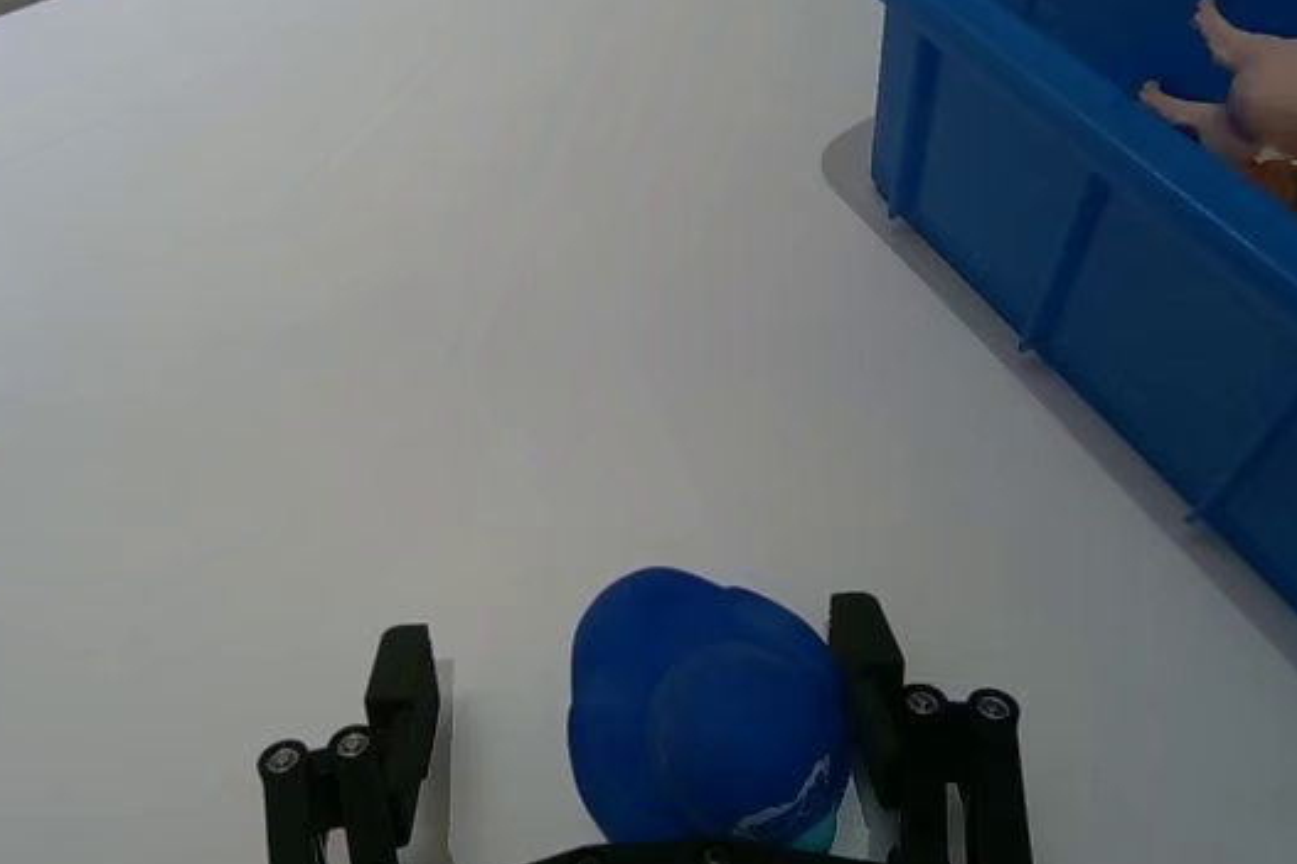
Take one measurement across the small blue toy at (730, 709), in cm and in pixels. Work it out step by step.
Actual span ≈ 4.4 cm
Endpoints: (572, 701), (843, 715)
Apparent span = √((843 - 572)² + (715 - 701)²) = 271 px
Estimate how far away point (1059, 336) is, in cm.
19.8
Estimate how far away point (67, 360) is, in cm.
23.2
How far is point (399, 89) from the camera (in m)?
0.282
